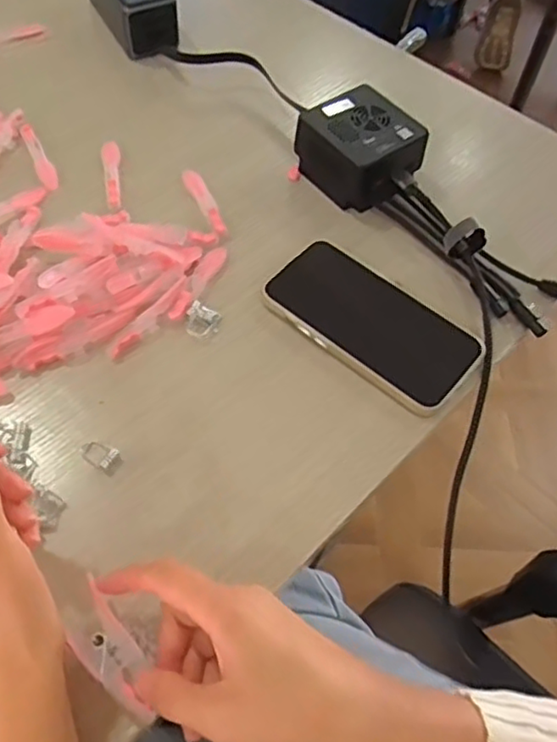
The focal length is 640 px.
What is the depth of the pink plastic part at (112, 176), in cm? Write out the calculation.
Opposite edges: (111, 141), (111, 210)
True size ≈ 5.6 cm
Size in pixels = 210 − 141 = 69 px
Distance = focal length × true size / size in pixels = 640 × 5.6 / 69 = 51.9 cm
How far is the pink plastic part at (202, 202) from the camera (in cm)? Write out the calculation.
Opposite edges: (186, 170), (226, 234)
True size ≈ 5.9 cm
Size in pixels = √((226 − 186)² + (234 − 170)²) = 75 px
Distance = focal length × true size / size in pixels = 640 × 5.9 / 75 = 50.3 cm
